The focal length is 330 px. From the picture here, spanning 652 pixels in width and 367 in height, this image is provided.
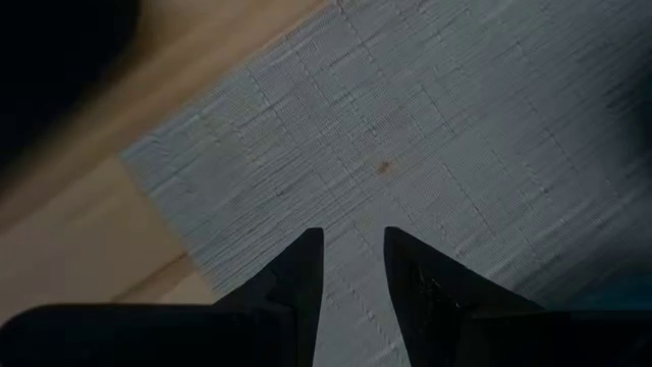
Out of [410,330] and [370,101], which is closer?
[410,330]

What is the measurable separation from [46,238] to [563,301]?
0.26m

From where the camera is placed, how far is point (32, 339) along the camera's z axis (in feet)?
0.11

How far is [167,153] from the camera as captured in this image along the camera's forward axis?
0.16 metres

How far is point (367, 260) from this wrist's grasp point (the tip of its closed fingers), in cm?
5.9

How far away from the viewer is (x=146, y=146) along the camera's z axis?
0.15m

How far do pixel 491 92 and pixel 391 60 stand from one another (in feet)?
0.17

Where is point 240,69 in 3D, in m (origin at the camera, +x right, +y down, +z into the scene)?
(-0.042, -0.056, 0.157)

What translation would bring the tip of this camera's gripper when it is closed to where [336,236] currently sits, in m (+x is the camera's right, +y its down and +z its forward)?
(-0.006, 0.005, 0.054)

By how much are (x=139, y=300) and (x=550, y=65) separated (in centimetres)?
23.6

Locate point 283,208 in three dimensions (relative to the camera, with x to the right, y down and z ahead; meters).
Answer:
(-0.022, 0.011, 0.161)

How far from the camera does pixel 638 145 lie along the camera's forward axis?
0.561ft

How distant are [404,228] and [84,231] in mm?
155

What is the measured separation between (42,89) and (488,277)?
0.769ft

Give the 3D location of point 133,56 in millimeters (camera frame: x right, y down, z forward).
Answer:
(-91, -61, 153)

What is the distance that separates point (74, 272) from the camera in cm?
15.6

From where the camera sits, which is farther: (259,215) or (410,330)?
(259,215)

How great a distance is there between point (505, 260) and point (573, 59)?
0.11 m

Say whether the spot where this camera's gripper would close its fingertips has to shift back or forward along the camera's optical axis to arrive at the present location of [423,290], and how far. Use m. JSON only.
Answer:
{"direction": "back", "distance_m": 0.035}

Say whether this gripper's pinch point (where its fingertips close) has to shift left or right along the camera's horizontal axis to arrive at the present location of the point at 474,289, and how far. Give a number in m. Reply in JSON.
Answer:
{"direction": "right", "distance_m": 0.019}

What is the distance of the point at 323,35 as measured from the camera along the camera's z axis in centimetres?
15.9

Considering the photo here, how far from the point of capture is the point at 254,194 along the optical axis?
16.0 centimetres

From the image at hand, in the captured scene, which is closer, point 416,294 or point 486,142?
point 416,294

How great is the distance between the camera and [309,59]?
159mm

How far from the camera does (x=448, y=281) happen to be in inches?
2.69
